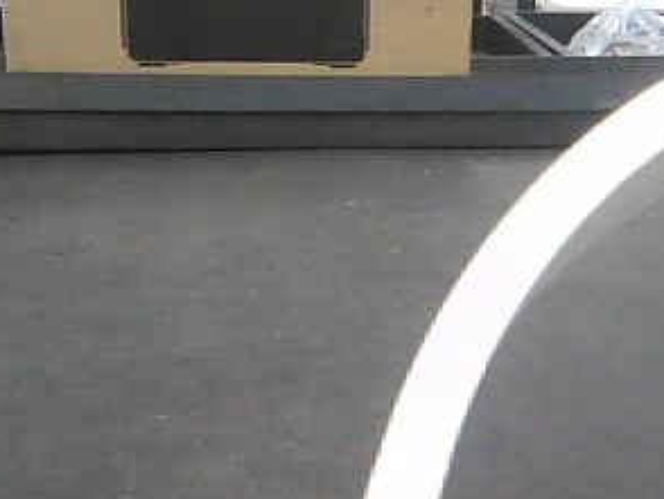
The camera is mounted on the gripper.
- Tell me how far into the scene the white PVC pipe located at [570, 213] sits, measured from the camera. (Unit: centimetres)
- approx. 12 cm
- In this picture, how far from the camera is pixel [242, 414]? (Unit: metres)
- approx. 0.63 m
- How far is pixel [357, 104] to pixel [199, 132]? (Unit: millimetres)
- approx. 157 mm
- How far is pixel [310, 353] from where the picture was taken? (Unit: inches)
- approx. 28 in
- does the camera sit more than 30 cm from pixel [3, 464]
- yes
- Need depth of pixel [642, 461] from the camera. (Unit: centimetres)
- approx. 59 cm
